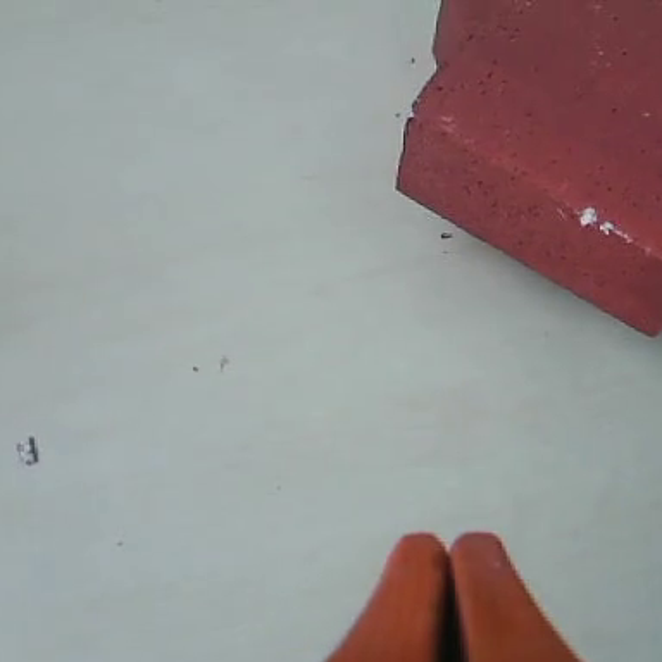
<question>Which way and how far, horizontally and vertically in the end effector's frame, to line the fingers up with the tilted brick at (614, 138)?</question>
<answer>64mm right / 43mm up</answer>
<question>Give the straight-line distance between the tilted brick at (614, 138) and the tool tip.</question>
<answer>approximately 237mm</answer>
